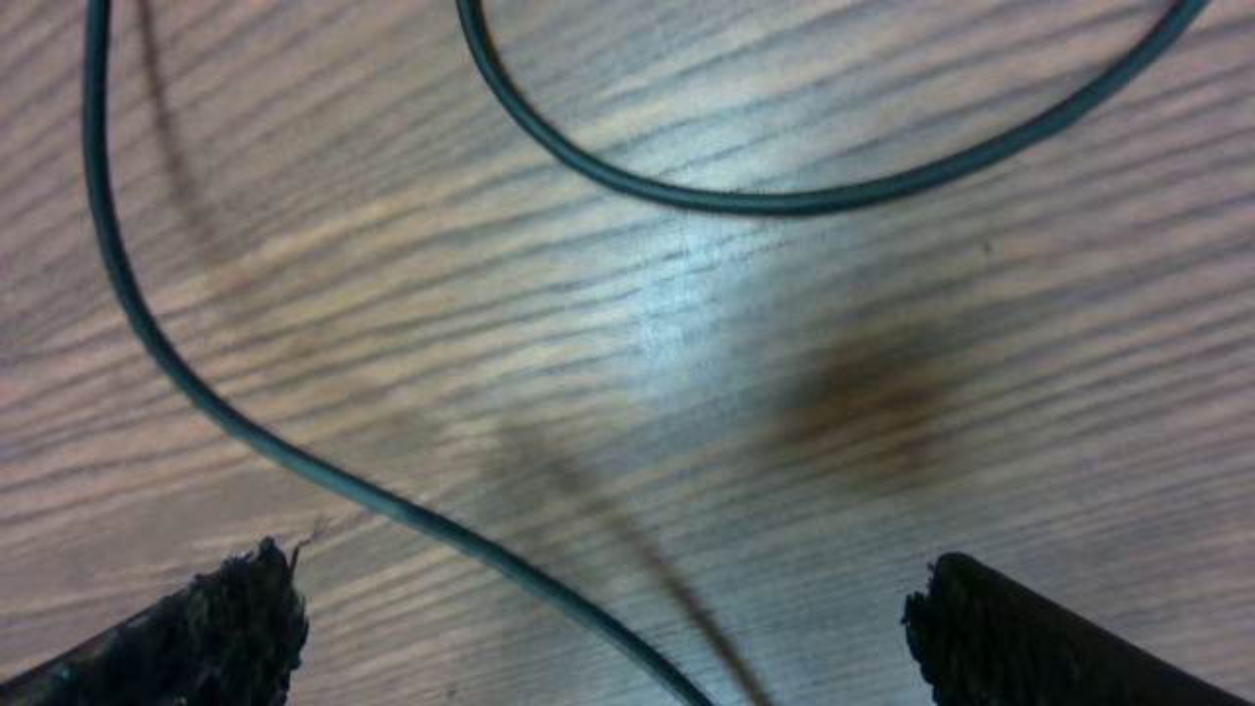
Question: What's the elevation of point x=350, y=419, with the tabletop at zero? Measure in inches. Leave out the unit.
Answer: 0.0

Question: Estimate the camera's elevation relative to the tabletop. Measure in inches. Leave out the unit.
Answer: 5.6

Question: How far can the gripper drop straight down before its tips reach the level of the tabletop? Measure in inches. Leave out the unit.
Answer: 2.0

